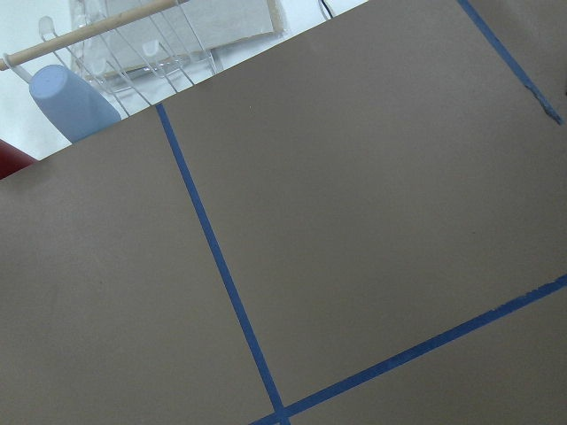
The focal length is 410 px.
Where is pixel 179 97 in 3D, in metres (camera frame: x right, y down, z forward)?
(-0.135, -0.152, 0.534)

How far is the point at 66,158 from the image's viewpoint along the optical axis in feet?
1.75

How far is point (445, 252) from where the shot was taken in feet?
1.41

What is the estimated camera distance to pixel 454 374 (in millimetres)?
396

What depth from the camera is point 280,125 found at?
0.50 metres

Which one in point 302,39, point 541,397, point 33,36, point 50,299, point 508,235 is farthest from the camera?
point 33,36

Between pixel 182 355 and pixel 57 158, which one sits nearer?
pixel 182 355

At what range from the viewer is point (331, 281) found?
439mm

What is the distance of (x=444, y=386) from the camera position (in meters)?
0.40

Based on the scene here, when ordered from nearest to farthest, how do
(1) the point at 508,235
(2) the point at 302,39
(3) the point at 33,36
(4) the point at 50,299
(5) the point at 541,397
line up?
(5) the point at 541,397 < (1) the point at 508,235 < (4) the point at 50,299 < (2) the point at 302,39 < (3) the point at 33,36

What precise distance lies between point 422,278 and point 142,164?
1.168ft

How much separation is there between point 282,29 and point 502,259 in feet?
1.53

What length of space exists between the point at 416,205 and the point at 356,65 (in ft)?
0.64

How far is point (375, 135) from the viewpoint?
0.48 metres

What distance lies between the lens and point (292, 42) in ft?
1.75

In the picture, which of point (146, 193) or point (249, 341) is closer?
point (249, 341)

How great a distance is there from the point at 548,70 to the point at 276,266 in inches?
15.08

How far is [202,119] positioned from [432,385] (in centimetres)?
39.6

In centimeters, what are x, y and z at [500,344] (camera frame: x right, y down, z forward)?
(21.0, 12.6, 39.7)

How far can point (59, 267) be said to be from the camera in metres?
0.49

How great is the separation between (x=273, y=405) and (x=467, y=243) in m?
0.26

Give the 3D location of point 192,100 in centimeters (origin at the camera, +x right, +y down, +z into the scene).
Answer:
(-11.7, -14.7, 53.0)
